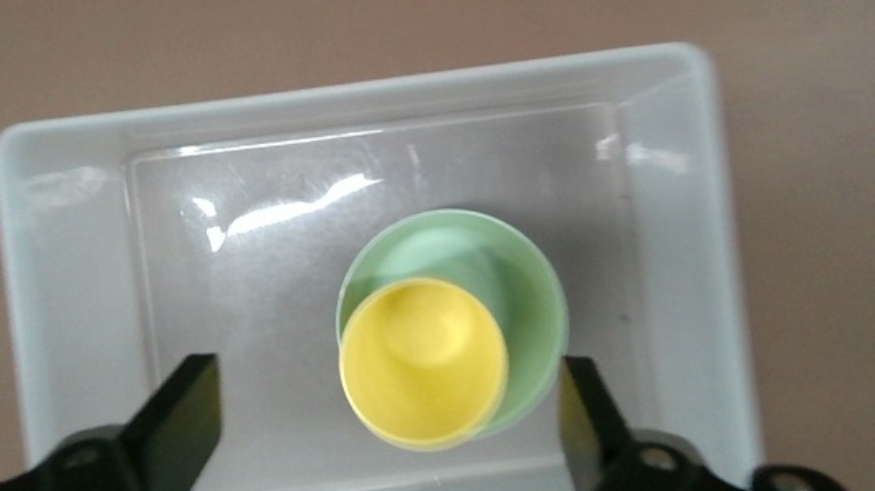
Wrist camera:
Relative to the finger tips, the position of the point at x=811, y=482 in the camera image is lower.
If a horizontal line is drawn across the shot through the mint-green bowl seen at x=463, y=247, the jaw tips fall below it.
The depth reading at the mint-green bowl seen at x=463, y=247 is 0.374m.
